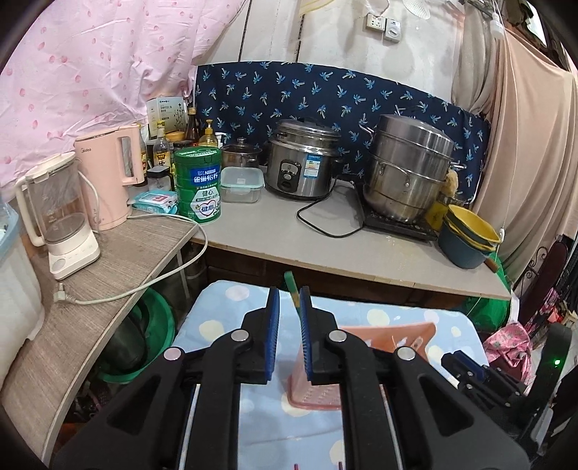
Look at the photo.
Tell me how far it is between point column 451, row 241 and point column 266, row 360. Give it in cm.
My estimate is 74.3 centimeters.
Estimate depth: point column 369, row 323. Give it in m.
Approximately 0.411 meters.
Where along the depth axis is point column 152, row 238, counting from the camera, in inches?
That's 17.2 inches.
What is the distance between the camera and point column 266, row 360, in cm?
It's 6.8 centimeters away.
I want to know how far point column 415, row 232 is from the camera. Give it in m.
Close to 0.643 meters.
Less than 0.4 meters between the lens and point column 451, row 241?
no
